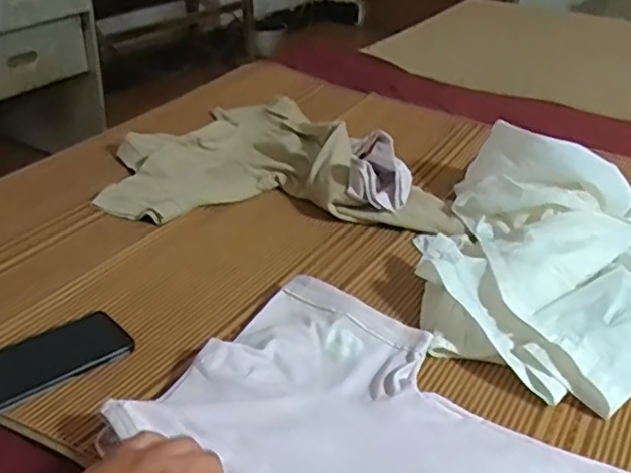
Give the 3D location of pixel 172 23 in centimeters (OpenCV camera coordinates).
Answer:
(-49.5, -73.4, 221.8)

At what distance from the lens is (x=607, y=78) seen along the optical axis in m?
1.432

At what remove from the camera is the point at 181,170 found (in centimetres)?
95.4

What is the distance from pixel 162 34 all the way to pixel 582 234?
1827mm

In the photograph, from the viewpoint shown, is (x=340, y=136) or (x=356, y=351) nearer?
(x=356, y=351)

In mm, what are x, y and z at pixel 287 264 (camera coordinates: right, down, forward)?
(-35, 35, 805)

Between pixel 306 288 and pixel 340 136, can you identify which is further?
pixel 340 136

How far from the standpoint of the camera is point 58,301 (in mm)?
715

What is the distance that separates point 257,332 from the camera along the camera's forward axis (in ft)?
2.183

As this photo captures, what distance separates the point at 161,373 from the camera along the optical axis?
2.078 feet

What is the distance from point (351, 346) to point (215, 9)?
1913mm

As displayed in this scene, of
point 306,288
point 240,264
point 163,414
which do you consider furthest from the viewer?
point 240,264

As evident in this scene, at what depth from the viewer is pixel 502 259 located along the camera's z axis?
0.728 metres

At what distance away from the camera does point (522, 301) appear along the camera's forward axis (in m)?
0.679

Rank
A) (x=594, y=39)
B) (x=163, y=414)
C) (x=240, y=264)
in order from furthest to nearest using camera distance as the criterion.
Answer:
(x=594, y=39)
(x=240, y=264)
(x=163, y=414)

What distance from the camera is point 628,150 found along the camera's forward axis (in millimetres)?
1206

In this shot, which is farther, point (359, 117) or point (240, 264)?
point (359, 117)

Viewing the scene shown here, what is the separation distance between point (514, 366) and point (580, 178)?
31.7 cm

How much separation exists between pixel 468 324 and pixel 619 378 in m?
0.156

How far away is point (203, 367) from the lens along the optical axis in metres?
0.595

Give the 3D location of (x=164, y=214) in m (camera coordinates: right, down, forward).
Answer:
(-0.205, -0.029, 0.865)

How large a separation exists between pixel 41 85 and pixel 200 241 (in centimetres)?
92.7

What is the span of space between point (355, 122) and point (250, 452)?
2.419 ft
